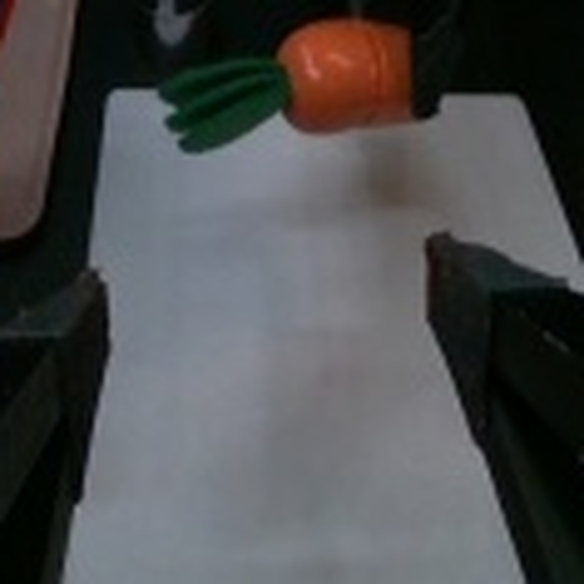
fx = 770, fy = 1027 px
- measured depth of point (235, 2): 54.0 cm
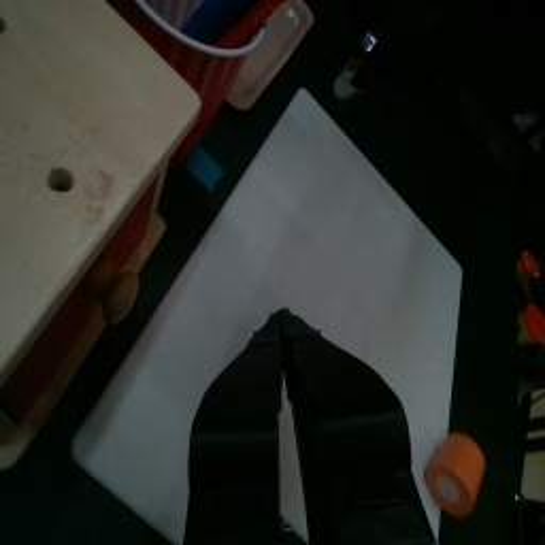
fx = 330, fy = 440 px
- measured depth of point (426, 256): 40.0 cm
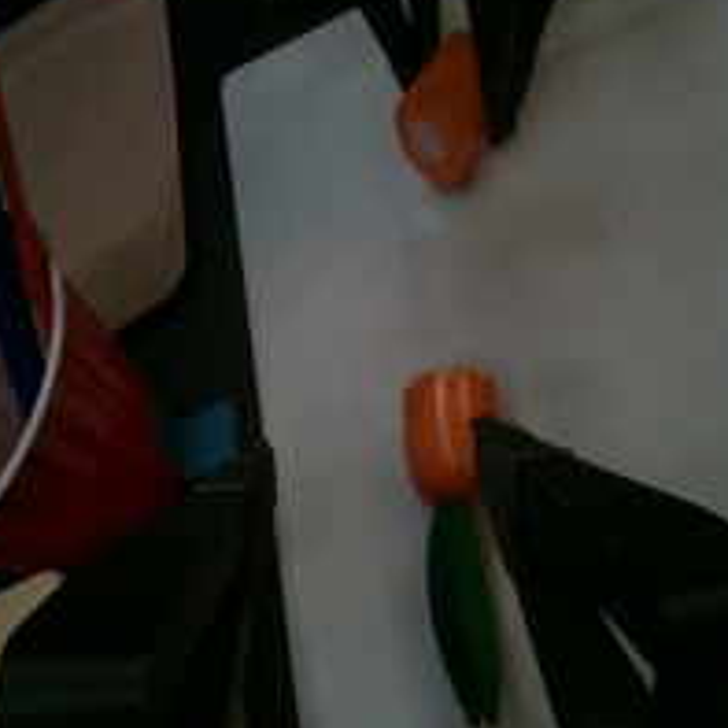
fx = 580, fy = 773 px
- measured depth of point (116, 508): 21.8 cm
